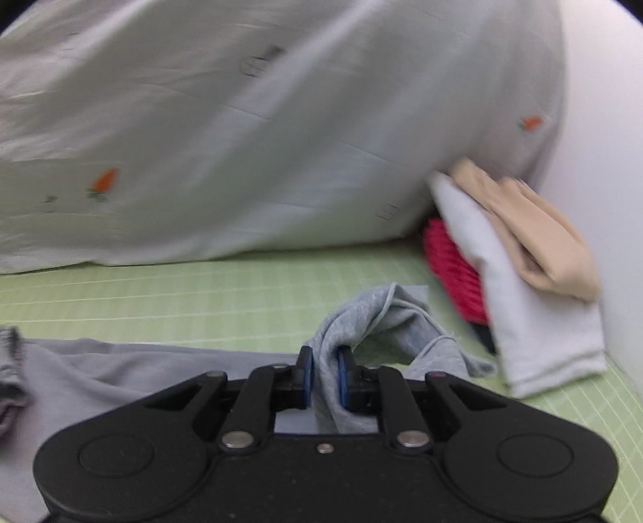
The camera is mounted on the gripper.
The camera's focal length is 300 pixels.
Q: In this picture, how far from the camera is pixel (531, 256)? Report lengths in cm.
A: 30.3 centimeters
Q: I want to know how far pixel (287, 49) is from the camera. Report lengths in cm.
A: 28.3 centimeters
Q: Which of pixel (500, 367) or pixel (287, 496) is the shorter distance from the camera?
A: pixel (287, 496)
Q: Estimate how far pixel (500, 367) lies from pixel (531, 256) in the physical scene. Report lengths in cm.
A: 14.1 centimeters
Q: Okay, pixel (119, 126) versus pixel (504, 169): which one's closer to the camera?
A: pixel (119, 126)
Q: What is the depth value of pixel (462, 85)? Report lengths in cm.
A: 33.5 centimeters
